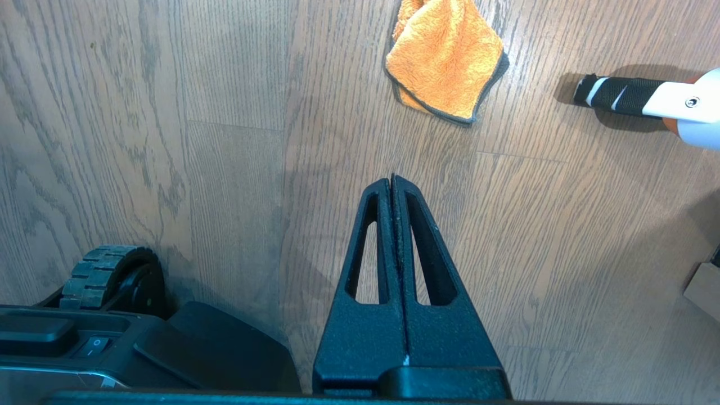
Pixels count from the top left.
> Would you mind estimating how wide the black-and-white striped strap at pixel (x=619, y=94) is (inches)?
1.3
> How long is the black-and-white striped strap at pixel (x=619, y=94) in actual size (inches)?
2.9
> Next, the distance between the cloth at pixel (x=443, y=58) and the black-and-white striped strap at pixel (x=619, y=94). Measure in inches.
7.1
